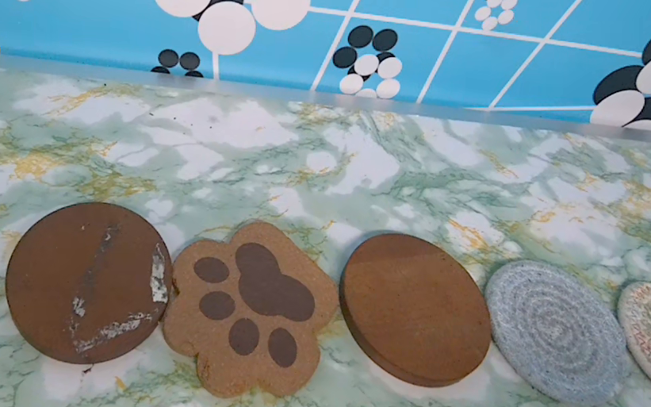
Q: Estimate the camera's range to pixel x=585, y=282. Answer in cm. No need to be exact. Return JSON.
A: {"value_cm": 50}
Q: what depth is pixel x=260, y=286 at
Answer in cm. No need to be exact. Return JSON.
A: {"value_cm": 39}
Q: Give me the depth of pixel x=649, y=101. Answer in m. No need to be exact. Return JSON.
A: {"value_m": 0.69}
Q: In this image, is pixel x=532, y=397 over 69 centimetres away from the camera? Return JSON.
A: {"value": false}
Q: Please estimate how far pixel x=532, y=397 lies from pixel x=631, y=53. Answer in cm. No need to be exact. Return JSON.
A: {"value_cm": 38}
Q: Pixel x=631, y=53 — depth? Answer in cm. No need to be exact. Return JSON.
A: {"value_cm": 63}
